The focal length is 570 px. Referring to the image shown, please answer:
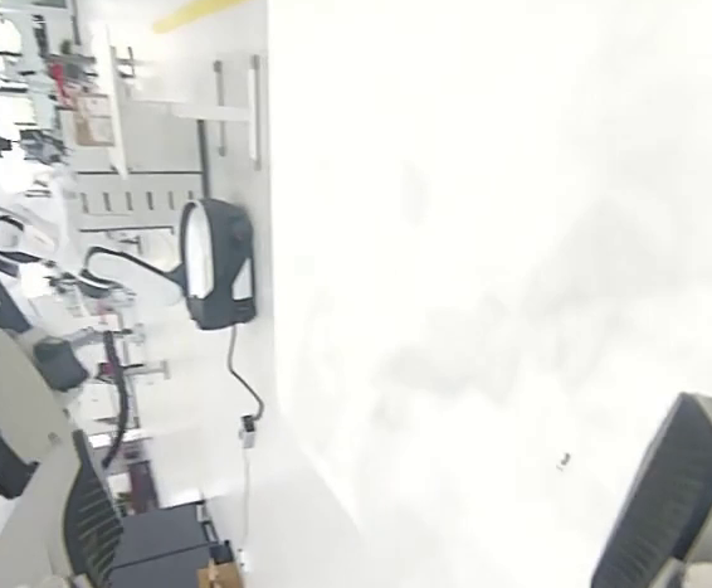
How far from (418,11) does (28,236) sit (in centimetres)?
270.7

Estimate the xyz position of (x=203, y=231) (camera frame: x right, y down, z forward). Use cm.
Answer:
(-79.0, -28.6, 301.8)

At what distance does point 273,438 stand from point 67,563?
324.6 centimetres

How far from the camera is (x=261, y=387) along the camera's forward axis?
129.16 inches

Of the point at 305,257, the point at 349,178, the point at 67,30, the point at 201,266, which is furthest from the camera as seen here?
the point at 67,30

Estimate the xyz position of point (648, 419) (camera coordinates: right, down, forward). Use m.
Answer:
(0.121, 0.054, 0.223)

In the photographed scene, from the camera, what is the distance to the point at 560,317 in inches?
10.58

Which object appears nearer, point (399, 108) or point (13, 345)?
point (13, 345)

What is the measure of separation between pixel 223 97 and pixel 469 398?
3.131m

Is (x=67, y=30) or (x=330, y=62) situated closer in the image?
(x=330, y=62)

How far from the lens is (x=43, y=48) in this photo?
245.02 inches

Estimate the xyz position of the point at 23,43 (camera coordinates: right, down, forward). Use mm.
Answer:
(-3310, -2381, 6182)

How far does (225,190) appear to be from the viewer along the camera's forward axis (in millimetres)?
3429

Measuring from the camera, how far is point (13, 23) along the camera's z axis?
613.6cm

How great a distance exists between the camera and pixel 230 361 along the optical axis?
12.078 ft

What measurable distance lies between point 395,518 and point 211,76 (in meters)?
3.305

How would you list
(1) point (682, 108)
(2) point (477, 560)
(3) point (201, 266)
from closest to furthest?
(1) point (682, 108), (2) point (477, 560), (3) point (201, 266)

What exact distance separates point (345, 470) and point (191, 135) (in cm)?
365.2

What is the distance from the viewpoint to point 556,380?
0.270 m

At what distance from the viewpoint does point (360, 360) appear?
0.469 meters

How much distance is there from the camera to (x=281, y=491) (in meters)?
3.147

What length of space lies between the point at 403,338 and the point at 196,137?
12.185 ft

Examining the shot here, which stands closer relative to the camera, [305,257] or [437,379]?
[437,379]
